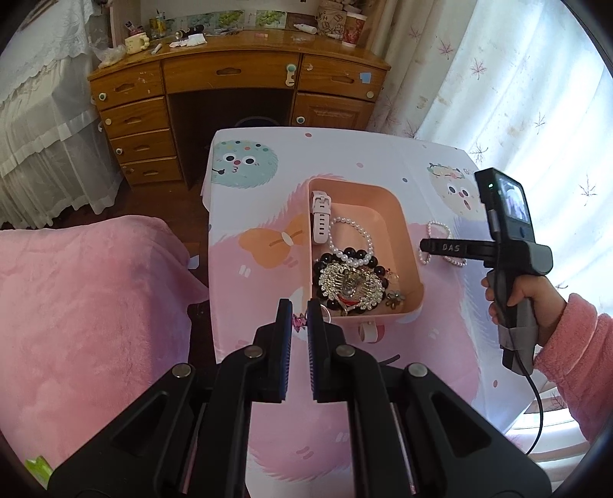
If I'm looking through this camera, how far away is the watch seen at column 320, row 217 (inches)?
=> Around 10.2in.
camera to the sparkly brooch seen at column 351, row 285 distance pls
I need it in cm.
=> Around 25.0cm.
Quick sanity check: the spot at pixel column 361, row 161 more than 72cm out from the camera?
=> No.
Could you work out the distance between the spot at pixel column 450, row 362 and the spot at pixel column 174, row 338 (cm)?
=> Around 53.7cm.
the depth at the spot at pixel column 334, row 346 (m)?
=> Around 0.086m.
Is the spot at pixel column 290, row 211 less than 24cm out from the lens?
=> No.
